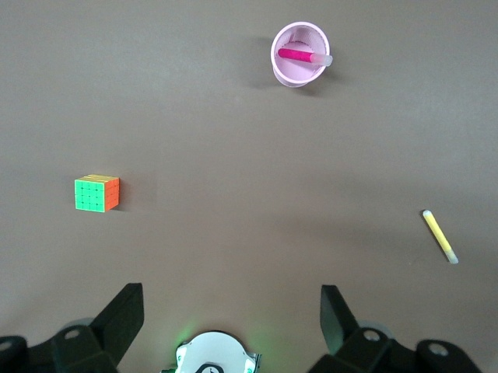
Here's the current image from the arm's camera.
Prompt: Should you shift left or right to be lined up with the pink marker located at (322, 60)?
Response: Should be right.

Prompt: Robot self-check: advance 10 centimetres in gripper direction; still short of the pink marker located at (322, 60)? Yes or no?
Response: Yes

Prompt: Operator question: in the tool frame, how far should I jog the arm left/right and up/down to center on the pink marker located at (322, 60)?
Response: It's 11.7 centimetres right and 23.2 centimetres up in the gripper's frame.

